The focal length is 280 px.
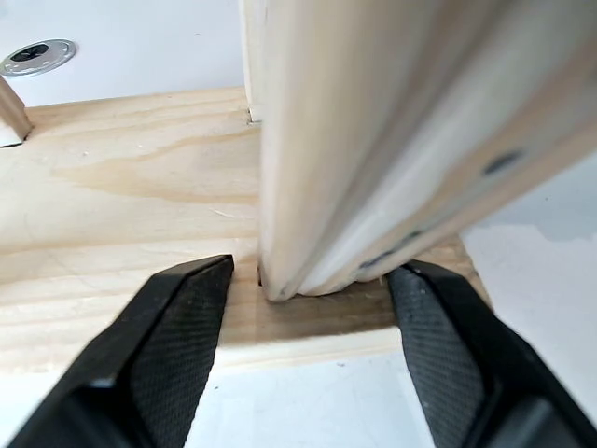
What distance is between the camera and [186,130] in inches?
5.59

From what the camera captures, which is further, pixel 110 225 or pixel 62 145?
pixel 62 145

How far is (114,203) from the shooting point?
11.5 centimetres

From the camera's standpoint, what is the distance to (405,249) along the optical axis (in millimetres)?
69

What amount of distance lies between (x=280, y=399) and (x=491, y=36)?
0.349ft

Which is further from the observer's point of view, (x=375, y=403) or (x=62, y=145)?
(x=62, y=145)

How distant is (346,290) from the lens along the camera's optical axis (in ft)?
0.30

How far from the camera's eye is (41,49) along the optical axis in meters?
0.23

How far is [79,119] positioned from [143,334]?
15.1 centimetres

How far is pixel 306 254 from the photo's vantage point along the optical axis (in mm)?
64

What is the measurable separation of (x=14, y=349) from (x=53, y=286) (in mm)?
21

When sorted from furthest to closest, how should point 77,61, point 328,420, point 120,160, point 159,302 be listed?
point 77,61 > point 120,160 > point 328,420 > point 159,302

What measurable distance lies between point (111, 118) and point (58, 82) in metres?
0.11

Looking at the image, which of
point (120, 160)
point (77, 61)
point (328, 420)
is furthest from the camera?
point (77, 61)

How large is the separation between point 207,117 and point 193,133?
0.01 m

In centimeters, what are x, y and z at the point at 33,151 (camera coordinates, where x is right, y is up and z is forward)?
(-13.1, 4.5, 13.5)

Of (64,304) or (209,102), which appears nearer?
(64,304)

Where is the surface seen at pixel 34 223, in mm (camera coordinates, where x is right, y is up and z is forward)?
(-106, 8, 110)

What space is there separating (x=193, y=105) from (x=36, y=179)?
7.9 cm

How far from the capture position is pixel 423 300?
6.9cm

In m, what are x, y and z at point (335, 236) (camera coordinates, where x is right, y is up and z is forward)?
(0.006, 0.002, 0.060)

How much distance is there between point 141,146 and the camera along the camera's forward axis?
0.14 m

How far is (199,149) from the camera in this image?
0.437 feet
